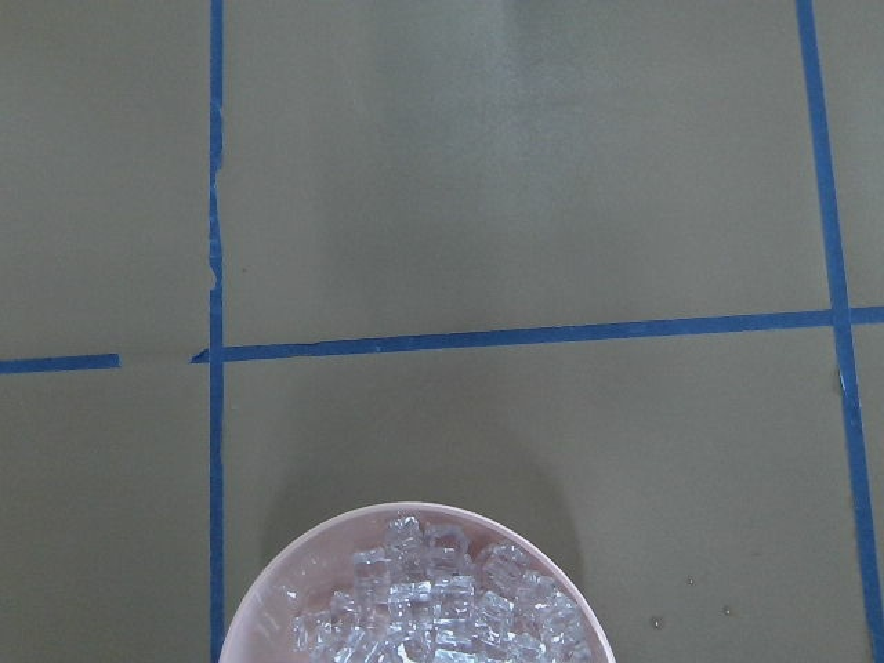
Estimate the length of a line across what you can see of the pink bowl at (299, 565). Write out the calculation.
True size ~ 16.0 cm
Edges: (253, 582), (572, 582)
Apparent size = 572 - 253 = 319 px
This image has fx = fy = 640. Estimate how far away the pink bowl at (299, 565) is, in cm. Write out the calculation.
Depth = focal length * true size / apparent size = 640 * 16.0 / 319 = 32.1 cm
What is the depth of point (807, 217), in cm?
40.3
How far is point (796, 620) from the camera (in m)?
0.380
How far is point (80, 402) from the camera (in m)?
0.453
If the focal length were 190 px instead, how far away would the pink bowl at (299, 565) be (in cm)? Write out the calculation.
Depth = focal length * true size / apparent size = 190 * 16.0 / 319 = 9.5 cm
